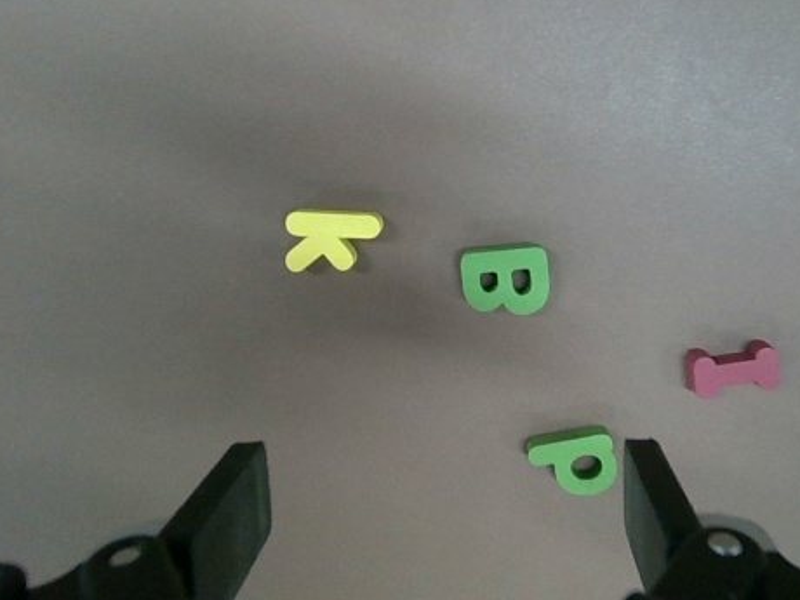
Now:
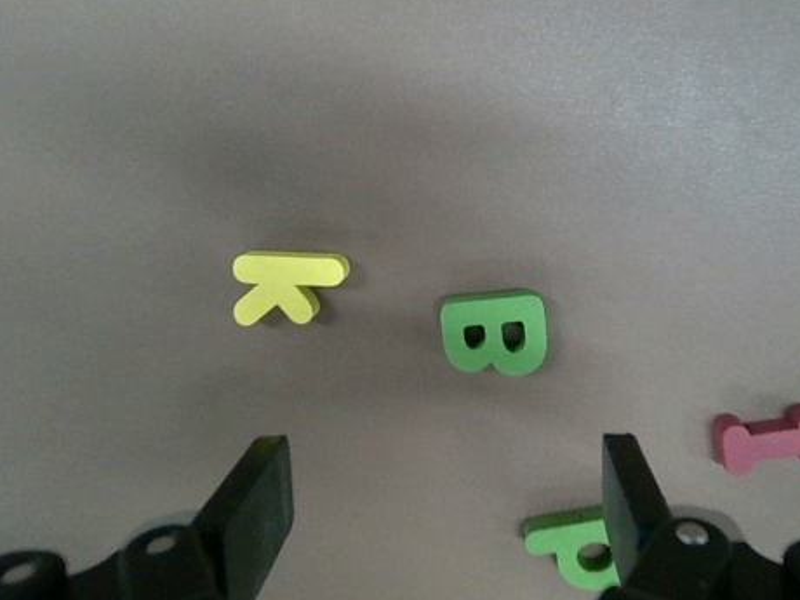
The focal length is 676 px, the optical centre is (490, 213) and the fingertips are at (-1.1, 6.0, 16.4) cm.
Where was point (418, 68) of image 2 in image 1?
[442, 56]
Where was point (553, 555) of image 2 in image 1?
[551, 466]
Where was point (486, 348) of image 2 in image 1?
[498, 292]
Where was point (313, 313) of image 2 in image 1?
[353, 262]
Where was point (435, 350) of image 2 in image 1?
[455, 293]
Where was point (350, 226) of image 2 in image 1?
[382, 188]
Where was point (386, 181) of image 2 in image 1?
[415, 151]
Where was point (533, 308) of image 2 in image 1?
[538, 258]
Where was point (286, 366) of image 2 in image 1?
[328, 307]
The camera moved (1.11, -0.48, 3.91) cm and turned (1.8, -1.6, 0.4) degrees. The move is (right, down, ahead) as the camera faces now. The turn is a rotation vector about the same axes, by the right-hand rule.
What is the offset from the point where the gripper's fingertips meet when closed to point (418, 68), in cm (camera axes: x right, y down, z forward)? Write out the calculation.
In image 1: (442, 56)
Lens distortion: small
Corrected for the turn = (442, 56) rotated by (-1.8, 1.6, -0.4) degrees = (460, 79)
Parallax in x = 460 - 418 = 42 px
Pixels from centre = 460 - 490 = -30 px
Depth = (focal length * move right - pixels from centre * move ahead) / parallax = (676 * 1.11 - (-30) * 3.91) / 42 = (750.36 - (-117.3)) / 42 = 867.66 / 42 = 20.7 cm
Right of the camera = (x - centre x) * depth / focal length = (418 - 490) * 20.7 / 676 = -2.2 cm
Down from the camera = (y - centre y) * depth / focal length = (68 - 213) * 20.7 / 676 = -4.4 cm
From the fingertips = (right, down, depth) - fingertips = (-2.2, -4.4, 20.7) - (-1.1, 6.0, 16.4) = (-1.1, -10.4, 4.3) cm
Between the fingers? no
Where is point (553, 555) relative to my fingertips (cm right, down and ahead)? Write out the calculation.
In image 1: (551, 466)
Lens distortion: small
Corrected for the turn = (551, 466) rotated by (-1.8, 1.6, -0.4) degrees = (573, 491)
Parallax in y = 491 - 555 = -64 px
Pixels from centre = 491 - 213 = 278 px
Depth = (focal length * move down - pixels from centre * move ahead) / parallax = (676 * (-0.48) - 278 * 3.91) / (-64) = (-324.48 - 1086.98) / (-64) = -1411.46 / (-64) = 22.1 cm
Right of the camera ~ 2.1 cm
Down from the camera ~ 11.4 cm
From the fingertips = (right, down, depth) - fingertips = (2.1, 11.4, 22.1) - (-1.1, 6.0, 16.4) = (3.2, 5.4, 5.7) cm
Between the fingers? no
